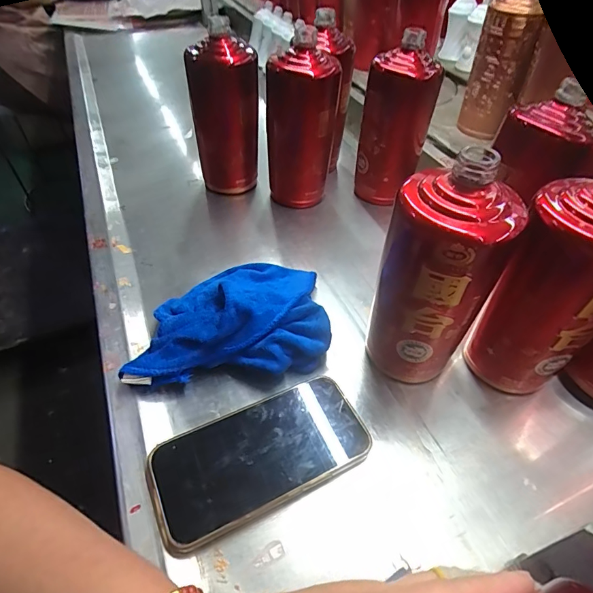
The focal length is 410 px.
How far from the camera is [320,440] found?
12.40 inches

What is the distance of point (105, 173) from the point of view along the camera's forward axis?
2.011 feet

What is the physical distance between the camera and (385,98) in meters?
0.460

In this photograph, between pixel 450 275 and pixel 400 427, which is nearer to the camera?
pixel 450 275

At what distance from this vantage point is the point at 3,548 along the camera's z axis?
0.662 feet

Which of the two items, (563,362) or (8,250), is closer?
(563,362)

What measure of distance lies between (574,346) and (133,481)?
13.23 inches

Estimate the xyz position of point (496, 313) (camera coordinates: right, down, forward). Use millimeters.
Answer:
(161, 13, 328)

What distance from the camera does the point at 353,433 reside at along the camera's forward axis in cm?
32.0

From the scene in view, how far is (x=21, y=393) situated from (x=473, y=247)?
116.4cm

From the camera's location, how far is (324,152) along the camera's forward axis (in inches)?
19.34

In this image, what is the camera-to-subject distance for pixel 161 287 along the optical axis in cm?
44.6

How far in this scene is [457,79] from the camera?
0.750 meters

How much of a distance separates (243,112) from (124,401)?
0.370 metres

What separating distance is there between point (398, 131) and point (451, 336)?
279 millimetres

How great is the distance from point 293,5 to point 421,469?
103.2 cm

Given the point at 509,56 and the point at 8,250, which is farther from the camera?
the point at 8,250

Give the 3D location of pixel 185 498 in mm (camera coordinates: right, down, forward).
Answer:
(-77, 139, 281)

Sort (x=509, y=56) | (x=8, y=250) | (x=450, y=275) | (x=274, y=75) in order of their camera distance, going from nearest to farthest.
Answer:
(x=450, y=275), (x=274, y=75), (x=509, y=56), (x=8, y=250)

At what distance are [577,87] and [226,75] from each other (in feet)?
1.100

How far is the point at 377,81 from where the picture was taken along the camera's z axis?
454 mm

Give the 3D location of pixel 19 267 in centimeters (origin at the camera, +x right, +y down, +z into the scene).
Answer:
(-90.0, -9.4, 132.6)

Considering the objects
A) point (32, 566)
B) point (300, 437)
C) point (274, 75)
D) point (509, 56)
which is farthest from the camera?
point (509, 56)
